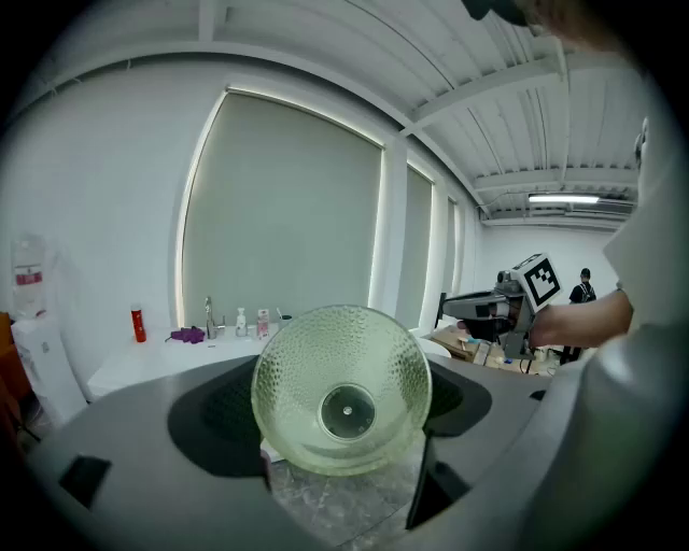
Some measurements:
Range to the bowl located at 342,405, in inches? 3.4 in
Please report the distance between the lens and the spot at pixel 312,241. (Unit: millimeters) 1226 mm
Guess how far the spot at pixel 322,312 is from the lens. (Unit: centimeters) 9.7 cm
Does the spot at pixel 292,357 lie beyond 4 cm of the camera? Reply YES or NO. YES
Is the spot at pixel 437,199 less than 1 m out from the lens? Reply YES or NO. NO
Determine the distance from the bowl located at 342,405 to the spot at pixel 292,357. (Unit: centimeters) 4.4 cm
